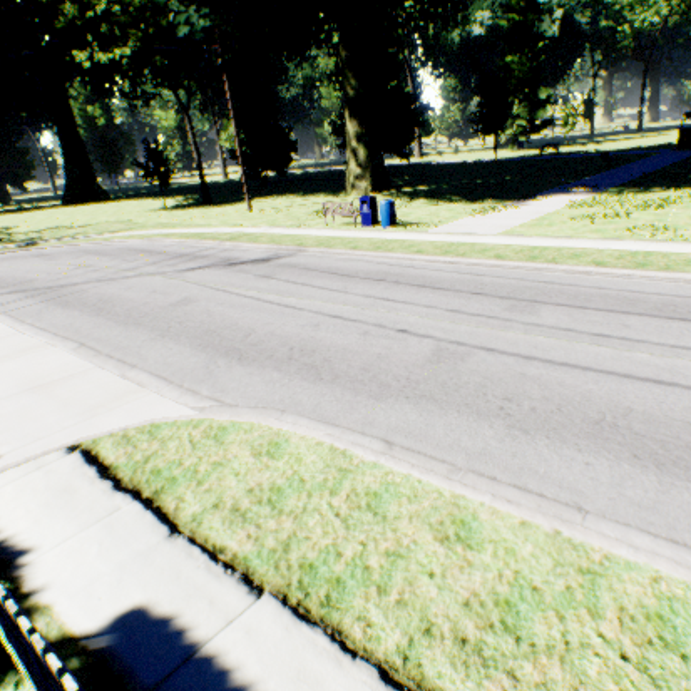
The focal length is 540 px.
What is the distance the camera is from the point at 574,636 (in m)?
3.72

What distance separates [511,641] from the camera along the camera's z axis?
148 inches

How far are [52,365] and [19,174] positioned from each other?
81936 millimetres

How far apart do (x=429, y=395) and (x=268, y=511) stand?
3.07m

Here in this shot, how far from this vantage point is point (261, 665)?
3.89m

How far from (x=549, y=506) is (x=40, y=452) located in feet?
20.8

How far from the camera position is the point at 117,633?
4.34m

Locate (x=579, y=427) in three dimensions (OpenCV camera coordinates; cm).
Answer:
(285, 99, 636)

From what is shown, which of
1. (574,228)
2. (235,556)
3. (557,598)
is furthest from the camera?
(574,228)

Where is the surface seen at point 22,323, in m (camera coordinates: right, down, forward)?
(-8.05, -0.56, 13.89)

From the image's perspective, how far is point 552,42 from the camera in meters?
71.8

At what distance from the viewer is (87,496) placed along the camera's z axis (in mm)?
6188

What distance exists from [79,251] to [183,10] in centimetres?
1530

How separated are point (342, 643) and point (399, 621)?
1.47ft

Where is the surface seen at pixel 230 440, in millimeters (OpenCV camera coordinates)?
(-1456, 1210, 6932)

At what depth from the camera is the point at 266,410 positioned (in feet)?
25.5

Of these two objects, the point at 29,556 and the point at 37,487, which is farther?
the point at 37,487

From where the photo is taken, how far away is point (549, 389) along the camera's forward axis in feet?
24.1

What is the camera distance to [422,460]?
20.2ft

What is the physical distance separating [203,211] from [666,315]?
31.9 metres

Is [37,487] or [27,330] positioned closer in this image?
[37,487]

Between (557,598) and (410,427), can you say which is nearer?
(557,598)

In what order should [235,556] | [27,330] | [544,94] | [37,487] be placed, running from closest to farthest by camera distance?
[235,556] < [37,487] < [27,330] < [544,94]
